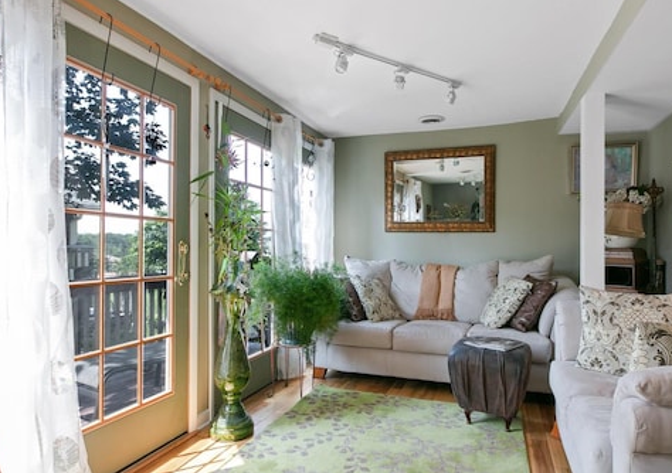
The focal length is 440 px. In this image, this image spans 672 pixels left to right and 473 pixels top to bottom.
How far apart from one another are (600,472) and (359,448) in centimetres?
136

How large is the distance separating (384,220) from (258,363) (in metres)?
2.03

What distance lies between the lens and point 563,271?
13.2ft

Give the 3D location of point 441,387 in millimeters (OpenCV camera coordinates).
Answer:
(877, 1250, 3530)

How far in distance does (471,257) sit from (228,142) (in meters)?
2.61

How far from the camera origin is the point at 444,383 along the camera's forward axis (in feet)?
11.6

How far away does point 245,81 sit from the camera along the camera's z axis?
130 inches

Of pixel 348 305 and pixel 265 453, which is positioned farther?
pixel 348 305

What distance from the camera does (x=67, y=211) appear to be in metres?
2.03

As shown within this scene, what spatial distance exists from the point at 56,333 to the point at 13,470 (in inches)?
19.7

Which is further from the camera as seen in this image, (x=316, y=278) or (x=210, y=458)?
(x=316, y=278)

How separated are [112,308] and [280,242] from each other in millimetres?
1543

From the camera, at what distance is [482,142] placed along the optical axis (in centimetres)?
431

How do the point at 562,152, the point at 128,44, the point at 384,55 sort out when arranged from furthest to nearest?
1. the point at 562,152
2. the point at 384,55
3. the point at 128,44

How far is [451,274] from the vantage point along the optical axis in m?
4.01

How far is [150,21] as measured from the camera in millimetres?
2443

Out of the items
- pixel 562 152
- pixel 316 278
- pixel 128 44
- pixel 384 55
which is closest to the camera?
pixel 128 44

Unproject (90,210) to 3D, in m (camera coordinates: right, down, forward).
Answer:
(-1.19, -0.12, 2.15)

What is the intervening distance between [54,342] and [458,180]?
368 cm

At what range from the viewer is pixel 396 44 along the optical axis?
2.63 meters

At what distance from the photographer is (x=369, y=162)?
4749 mm

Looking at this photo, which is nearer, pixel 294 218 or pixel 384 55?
pixel 384 55

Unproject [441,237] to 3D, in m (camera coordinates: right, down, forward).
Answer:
(1.10, 0.01, 4.48)
